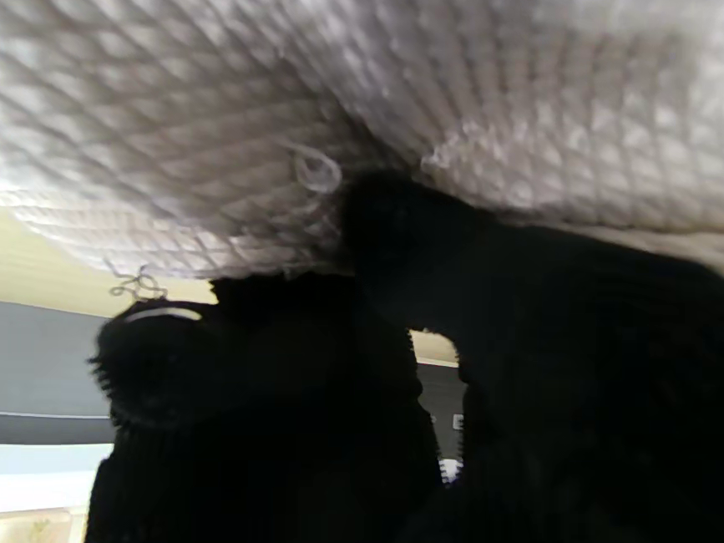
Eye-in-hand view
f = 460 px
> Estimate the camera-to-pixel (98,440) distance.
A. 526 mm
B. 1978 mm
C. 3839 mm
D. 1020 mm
A
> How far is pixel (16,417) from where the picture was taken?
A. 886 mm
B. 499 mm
B
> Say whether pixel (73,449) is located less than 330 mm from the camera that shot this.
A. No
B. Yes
A
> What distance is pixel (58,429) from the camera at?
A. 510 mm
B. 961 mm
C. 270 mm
A
